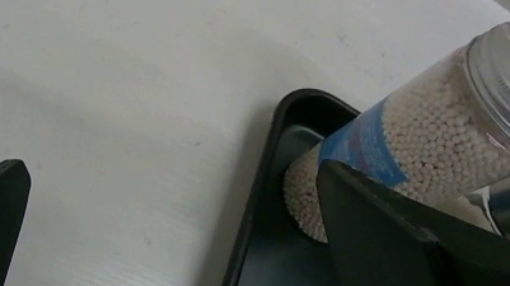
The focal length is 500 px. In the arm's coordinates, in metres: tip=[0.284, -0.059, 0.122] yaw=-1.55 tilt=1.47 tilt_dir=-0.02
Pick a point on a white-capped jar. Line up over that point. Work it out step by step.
White-capped jar: at (503, 106)
Spot straight below the gripper: (71, 269)
Error right in the picture ≈ 0.122 m
Error up in the picture ≈ 0.038 m
Picture right, in the arm's axes = (cos(yaw), sin(yaw)) = (cos(-1.55), sin(-1.55)) = (0.021, -1.000)
Picture up, in the arm's axes = (-sin(yaw), cos(yaw)) = (1.000, 0.021)
Move = error right × picture right + error up × picture up = 0.122 × (0.021, -1.000) + 0.038 × (1.000, 0.021) = (0.041, -0.121) m
Target = tip + move = (0.284, -0.059) + (0.041, -0.121) = (0.325, -0.180) m
Distance to move = √(0.041² + (-0.121)²) = 0.128 m
Lined up before the move (within 0.02 m)? 0.128 ≥ 0.02, so no
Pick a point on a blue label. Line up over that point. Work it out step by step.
Blue label: at (358, 144)
Spot straight below the gripper: (71, 269)
Error right in the picture ≈ 0.119 m
Error up in the picture ≈ 0.058 m
Picture right, in the arm's axes = (cos(yaw), sin(yaw)) = (cos(-1.55), sin(-1.55)) = (0.021, -1.000)
Picture up, in the arm's axes = (-sin(yaw), cos(yaw)) = (1.000, 0.021)
Move = error right × picture right + error up × picture up = 0.119 × (0.021, -1.000) + 0.058 × (1.000, 0.021) = (0.060, -0.118) m
Target = tip + move = (0.284, -0.059) + (0.060, -0.118) = (0.344, -0.177) m
Distance to move = √(0.060² + (-0.118)²) = 0.132 m
Lined up before the move (within 0.02 m)? 0.132 ≥ 0.02, so no
